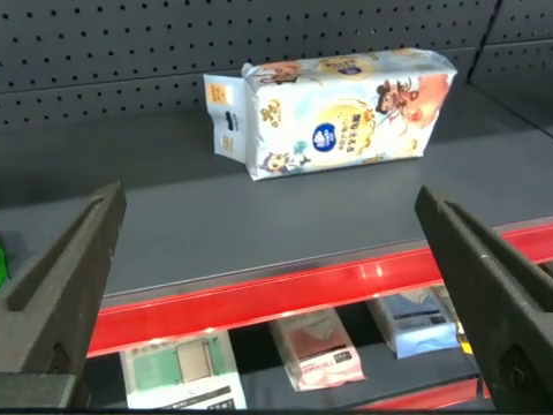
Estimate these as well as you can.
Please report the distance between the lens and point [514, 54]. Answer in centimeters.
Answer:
63.0 centimeters
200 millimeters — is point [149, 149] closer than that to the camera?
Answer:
No
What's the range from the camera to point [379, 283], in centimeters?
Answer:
35.2 centimeters
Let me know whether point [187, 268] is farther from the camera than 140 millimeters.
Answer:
Yes
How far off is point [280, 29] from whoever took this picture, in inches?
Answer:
20.0 inches
